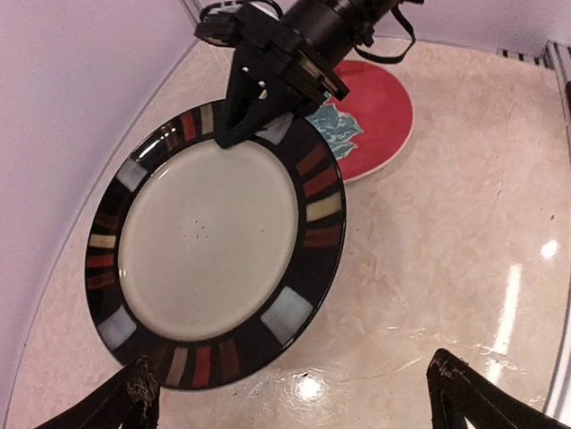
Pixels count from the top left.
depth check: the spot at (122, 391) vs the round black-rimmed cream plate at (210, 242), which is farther round black-rimmed cream plate at (210, 242)
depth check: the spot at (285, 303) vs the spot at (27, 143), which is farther spot at (27, 143)
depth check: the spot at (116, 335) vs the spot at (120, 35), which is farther spot at (120, 35)
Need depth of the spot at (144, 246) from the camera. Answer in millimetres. 240
